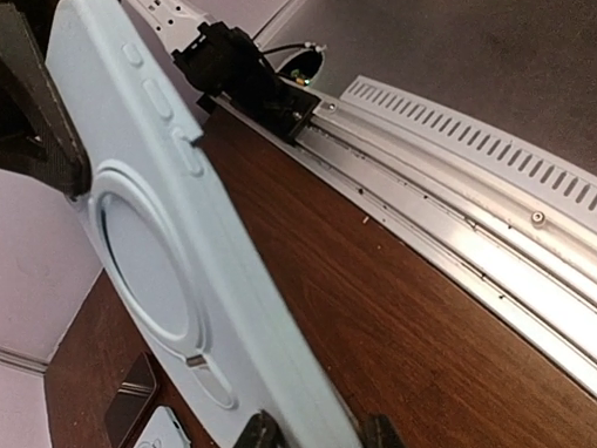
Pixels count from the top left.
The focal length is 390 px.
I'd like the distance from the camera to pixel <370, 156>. 38.5 centimeters
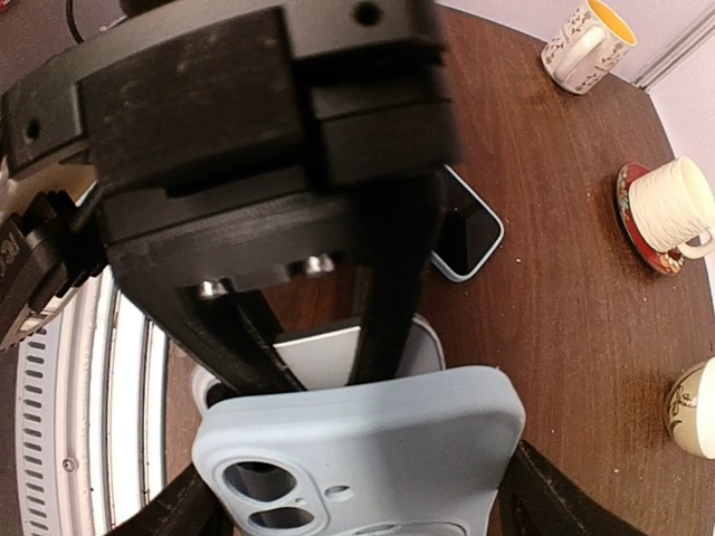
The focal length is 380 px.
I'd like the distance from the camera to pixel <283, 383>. 8.7 centimeters
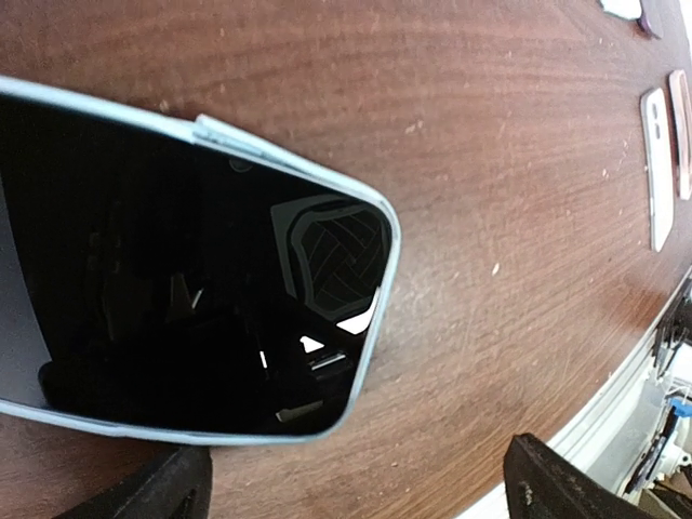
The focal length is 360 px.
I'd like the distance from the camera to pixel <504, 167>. 13.6 centimeters
